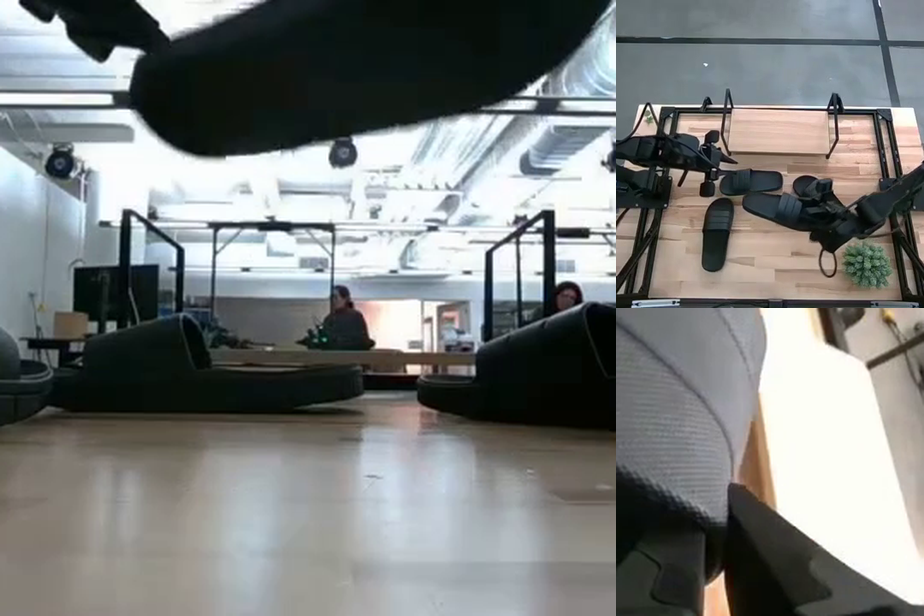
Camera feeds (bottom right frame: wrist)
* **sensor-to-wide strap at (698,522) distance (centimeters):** 8.5
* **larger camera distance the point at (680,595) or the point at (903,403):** point at (903,403)
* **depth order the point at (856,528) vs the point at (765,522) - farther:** point at (856,528)
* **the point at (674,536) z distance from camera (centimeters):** 7.9
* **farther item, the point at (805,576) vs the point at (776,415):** point at (776,415)
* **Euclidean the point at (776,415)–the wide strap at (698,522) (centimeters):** 36.6
